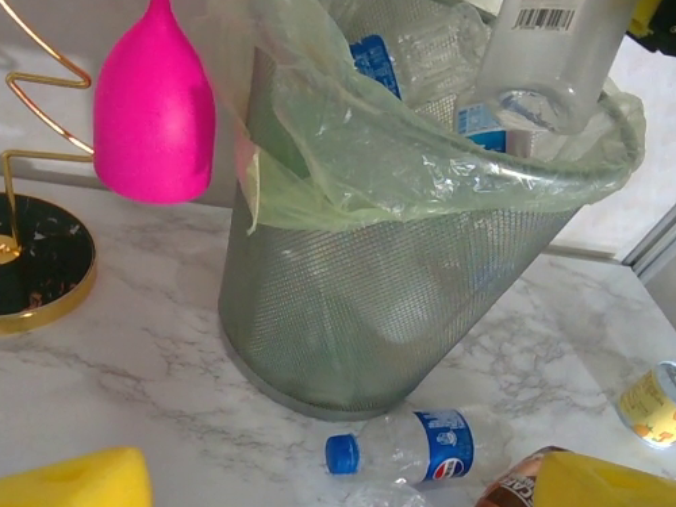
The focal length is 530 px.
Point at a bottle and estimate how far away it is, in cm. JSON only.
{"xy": [549, 52], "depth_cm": 28.5}
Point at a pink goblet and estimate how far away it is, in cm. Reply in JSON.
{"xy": [153, 106], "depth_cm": 32.2}
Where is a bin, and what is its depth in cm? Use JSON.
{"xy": [367, 275], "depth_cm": 32.8}
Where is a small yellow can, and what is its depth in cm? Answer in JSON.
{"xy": [665, 403], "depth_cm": 54.4}
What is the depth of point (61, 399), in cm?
39.9
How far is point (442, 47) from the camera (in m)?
0.442
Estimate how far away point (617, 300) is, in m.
0.749
